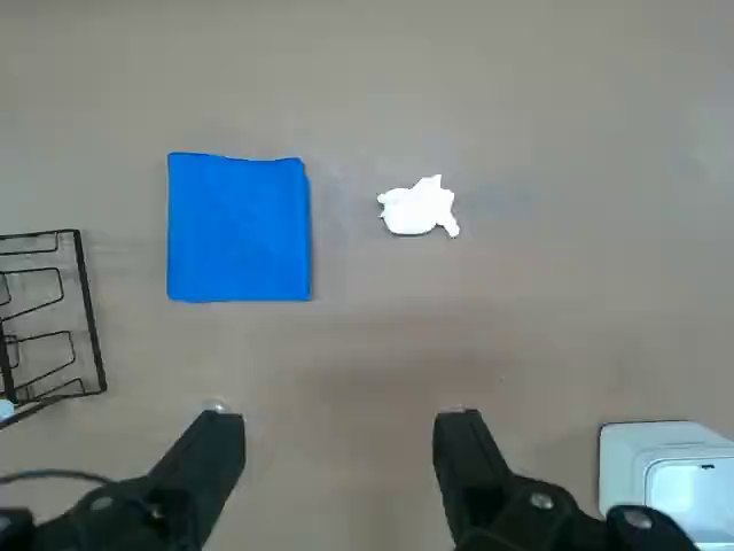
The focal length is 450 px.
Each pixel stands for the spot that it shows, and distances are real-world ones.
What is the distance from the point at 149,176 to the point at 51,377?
0.312 m

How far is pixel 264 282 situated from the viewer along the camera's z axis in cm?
57.0

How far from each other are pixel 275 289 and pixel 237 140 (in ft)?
0.662

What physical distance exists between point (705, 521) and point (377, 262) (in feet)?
1.737

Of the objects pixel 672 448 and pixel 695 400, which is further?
pixel 695 400

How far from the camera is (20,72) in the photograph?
1.865 feet

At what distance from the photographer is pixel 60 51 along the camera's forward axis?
56.6 cm

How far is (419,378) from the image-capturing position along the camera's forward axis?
613 mm

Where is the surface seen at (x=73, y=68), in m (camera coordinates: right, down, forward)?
(-0.383, -0.274, 0.568)

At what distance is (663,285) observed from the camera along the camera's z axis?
0.601 metres

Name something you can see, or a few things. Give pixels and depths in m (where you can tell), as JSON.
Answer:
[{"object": "stainless steel trash bin", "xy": [665, 482], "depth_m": 0.554}, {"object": "folded blue cloth", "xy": [240, 227], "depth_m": 0.565}, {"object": "used tissue", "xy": [419, 211], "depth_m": 0.577}, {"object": "wire rack", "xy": [39, 315]}]

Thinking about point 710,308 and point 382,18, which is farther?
point 710,308

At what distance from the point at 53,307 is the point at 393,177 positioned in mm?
494

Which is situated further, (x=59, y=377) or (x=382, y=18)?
(x=59, y=377)

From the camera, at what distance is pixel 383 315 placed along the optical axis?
0.604 m

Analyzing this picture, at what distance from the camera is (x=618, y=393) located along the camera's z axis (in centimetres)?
61.6

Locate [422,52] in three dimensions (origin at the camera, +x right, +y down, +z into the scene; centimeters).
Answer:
(6.7, -29.3, 56.8)

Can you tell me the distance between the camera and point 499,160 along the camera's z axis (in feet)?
1.911
